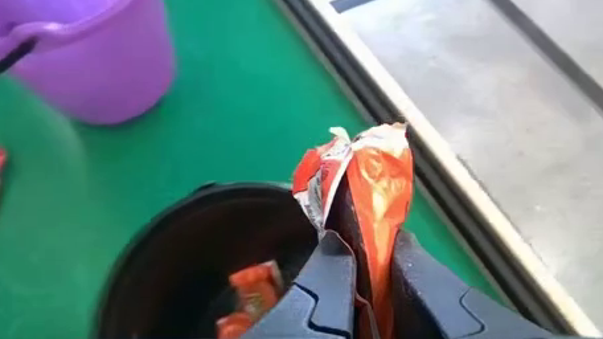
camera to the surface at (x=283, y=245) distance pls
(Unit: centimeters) 29.8cm
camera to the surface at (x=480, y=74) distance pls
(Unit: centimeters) 148.5cm
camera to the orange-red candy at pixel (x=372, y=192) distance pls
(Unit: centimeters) 9.8cm
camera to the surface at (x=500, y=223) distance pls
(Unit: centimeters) 33.1cm
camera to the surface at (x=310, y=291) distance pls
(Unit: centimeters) 7.3cm
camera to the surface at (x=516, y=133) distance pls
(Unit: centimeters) 136.0cm
